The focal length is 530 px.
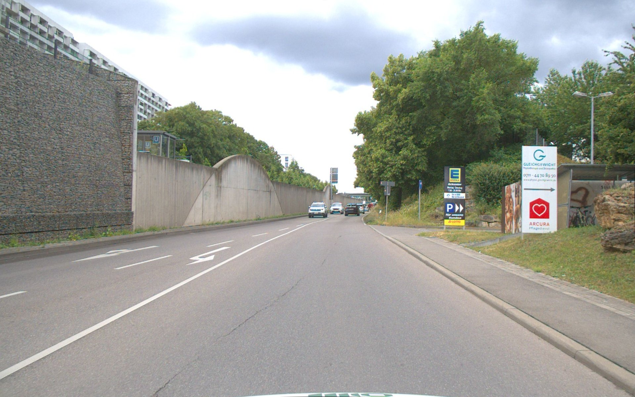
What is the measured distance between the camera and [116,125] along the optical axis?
21424 millimetres

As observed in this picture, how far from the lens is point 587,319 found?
21.8 ft

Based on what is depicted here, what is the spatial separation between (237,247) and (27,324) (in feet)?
36.1

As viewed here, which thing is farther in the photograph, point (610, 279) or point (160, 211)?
point (160, 211)

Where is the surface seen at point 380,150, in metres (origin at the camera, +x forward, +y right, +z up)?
(41.87, 4.51, 3.37)

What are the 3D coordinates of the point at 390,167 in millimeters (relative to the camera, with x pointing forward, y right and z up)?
(41385, 5234, 2020)

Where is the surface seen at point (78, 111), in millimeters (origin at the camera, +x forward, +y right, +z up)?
(18907, -8638, 2814)

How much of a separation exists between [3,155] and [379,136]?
3239cm

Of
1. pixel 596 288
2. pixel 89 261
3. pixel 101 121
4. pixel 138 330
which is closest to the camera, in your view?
pixel 138 330

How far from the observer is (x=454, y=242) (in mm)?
18703

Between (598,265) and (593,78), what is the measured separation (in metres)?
41.6

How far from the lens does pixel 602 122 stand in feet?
58.0

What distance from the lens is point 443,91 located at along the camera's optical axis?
4025 cm

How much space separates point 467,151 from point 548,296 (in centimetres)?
3546

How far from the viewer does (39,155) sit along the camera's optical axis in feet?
54.4

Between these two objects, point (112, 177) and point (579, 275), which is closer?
point (579, 275)

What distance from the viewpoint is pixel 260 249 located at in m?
16.9

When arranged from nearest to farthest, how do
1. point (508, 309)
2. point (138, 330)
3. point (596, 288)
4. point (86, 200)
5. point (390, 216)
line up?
1. point (138, 330)
2. point (508, 309)
3. point (596, 288)
4. point (86, 200)
5. point (390, 216)

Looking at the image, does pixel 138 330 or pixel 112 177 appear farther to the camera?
pixel 112 177

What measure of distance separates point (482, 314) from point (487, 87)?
33.6 meters

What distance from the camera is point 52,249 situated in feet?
49.9

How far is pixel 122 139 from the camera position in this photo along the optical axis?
2175cm

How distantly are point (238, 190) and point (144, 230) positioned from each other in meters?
15.7
